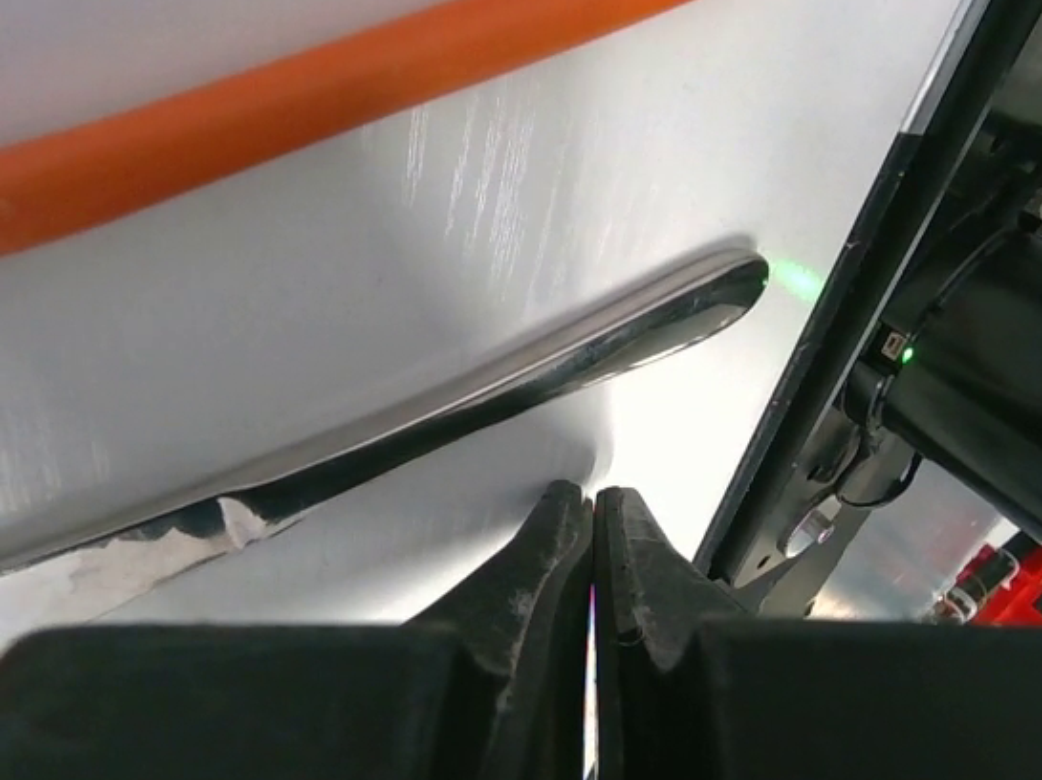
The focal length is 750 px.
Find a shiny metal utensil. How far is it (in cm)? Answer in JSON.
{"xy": [211, 520], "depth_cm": 9.5}
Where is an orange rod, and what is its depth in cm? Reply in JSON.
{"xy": [73, 180], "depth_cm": 6.0}
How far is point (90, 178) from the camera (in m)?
0.061
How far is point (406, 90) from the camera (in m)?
0.073
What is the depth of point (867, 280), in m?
0.182
